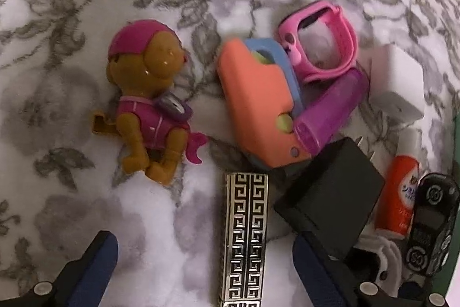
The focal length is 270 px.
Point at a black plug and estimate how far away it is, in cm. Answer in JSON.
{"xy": [330, 196], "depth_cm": 11.5}
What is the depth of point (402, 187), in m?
0.13
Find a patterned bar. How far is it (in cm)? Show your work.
Pixel: (243, 244)
Edges: (222, 249), (265, 251)
Apparent span = sqrt((265 - 222)^2 + (251 - 249)^2) = 43 px
Physical span: about 2.1 cm
Distance = focal length * physical span / apparent span = 270 * 2.1 / 43 = 13.2 cm
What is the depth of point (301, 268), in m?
0.10
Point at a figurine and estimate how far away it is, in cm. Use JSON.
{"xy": [148, 110], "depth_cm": 11.6}
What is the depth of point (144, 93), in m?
0.12
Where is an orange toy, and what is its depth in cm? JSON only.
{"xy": [261, 101], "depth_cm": 12.4}
